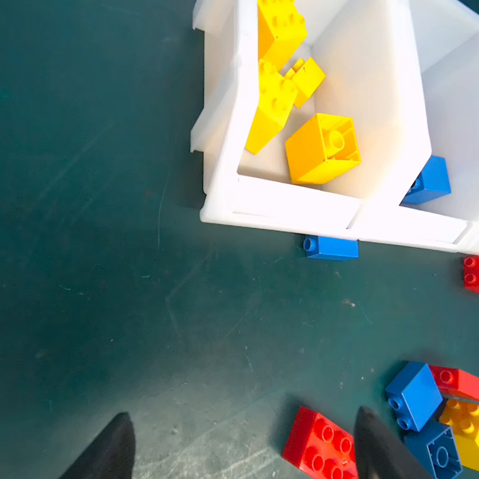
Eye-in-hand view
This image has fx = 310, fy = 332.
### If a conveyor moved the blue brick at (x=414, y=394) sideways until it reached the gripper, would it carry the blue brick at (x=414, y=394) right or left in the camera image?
Left.

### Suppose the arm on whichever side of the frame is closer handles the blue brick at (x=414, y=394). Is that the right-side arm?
Yes.

